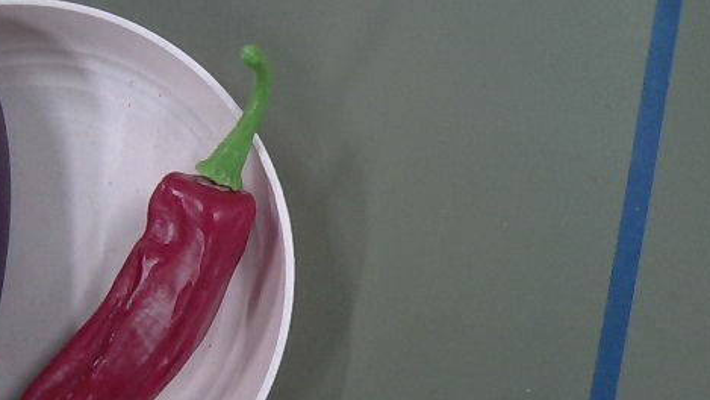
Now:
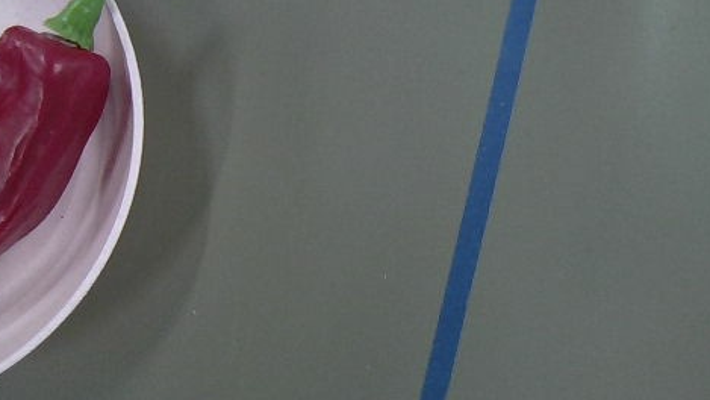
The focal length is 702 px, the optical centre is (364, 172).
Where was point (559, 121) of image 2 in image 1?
[695, 223]
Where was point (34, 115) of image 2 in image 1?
[194, 263]
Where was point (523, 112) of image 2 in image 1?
[658, 215]
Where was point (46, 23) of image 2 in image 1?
[197, 166]
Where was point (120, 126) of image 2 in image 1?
[265, 256]
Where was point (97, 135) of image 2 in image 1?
[241, 266]
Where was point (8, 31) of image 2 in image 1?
[165, 179]
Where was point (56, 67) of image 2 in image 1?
[214, 215]
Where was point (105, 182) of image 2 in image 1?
[251, 311]
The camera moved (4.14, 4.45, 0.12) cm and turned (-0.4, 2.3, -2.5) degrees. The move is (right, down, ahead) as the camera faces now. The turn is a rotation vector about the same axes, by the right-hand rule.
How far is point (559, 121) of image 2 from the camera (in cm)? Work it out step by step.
Match in image 1: (695, 223)
Lens distortion: small
Without the rotation = (695, 223) rotated by (0.4, -2.3, 2.5) degrees = (659, 231)
Disparity in y = 231 - 121 = 110 px
Pixels from centre = 231 - 172 = 59 px
Depth = (focal length * move down - pixels from centre * move ahead) / disparity = (702 * 4.45 - 59 * 0.12) / 110 = (3123.9 - 7.08) / 110 = 3116.82 / 110 = 28.3 cm
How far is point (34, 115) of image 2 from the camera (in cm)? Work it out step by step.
Match in image 1: (194, 263)
Lens distortion: small
Without the rotation = (194, 263) rotated by (0.4, -2.3, 2.5) degrees = (160, 251)
Disparity in y = 251 - 115 = 136 px
Pixels from centre = 251 - 172 = 79 px
Depth = (focal length * move down - pixels from centre * move ahead) / disparity = (702 * 4.45 - 79 * 0.12) / 136 = (3123.9 - 9.48) / 136 = 3114.42 / 136 = 22.9 cm
